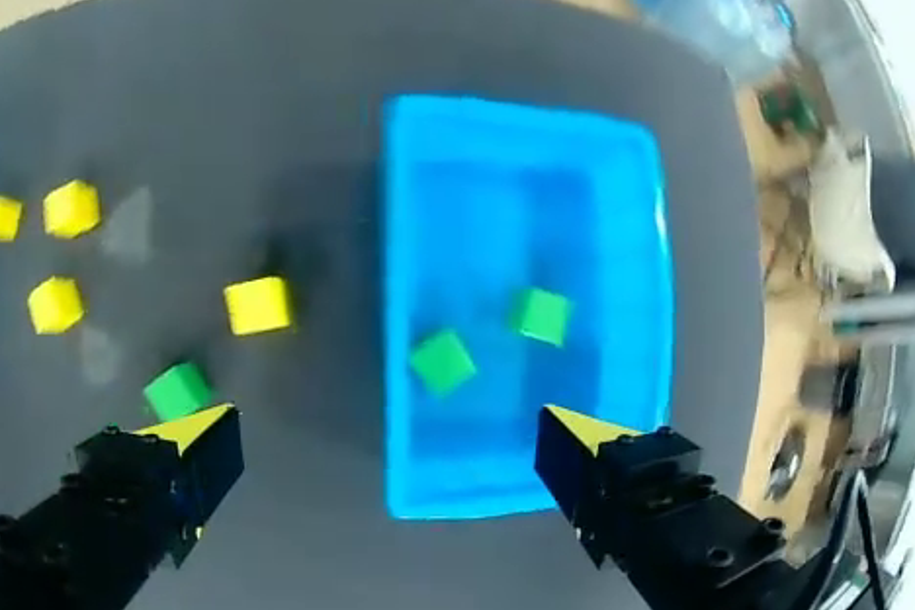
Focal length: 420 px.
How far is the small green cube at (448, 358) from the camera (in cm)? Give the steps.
Real size ≈ 3.1 cm
Endpoints: (421, 376), (465, 347)
Size in the image = sqrt((465 - 421)^2 + (376 - 347)^2) = 53 px
Distance = focal length * real size / size in the image = 420 * 3.1 / 53 = 24.6 cm
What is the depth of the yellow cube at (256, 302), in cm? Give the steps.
Real size ≈ 3.0 cm
Endpoints: (253, 281), (262, 331)
Size in the image = sqrt((262 - 253)^2 + (331 - 281)^2) = 51 px
Distance = focal length * real size / size in the image = 420 * 3.0 / 51 = 24.7 cm
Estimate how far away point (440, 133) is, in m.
0.238
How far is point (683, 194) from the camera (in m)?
0.302
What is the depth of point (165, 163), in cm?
26.9
